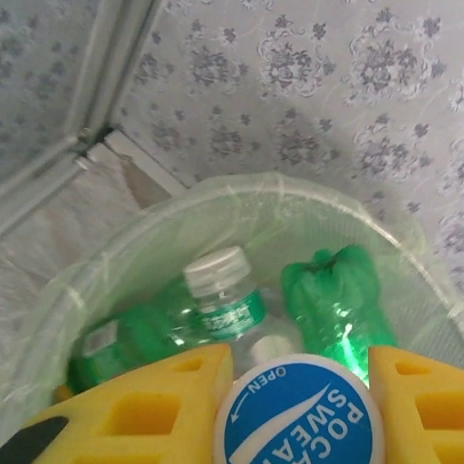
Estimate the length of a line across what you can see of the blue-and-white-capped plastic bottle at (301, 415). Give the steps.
Physical size ≈ 2.6 cm
Edge pixels: (217, 415), (378, 415)
Size in pixels = 378 - 217 = 161 px
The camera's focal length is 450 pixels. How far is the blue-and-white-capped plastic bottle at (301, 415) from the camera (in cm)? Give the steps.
Depth = focal length × physical size / size in pixels = 450 × 2.6 / 161 = 7.3 cm
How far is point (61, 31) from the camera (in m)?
0.363
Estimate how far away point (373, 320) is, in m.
0.274
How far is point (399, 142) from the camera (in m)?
0.390
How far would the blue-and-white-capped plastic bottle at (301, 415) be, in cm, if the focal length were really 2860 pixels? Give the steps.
Depth = focal length × physical size / size in pixels = 2860 × 2.6 / 161 = 46.2 cm
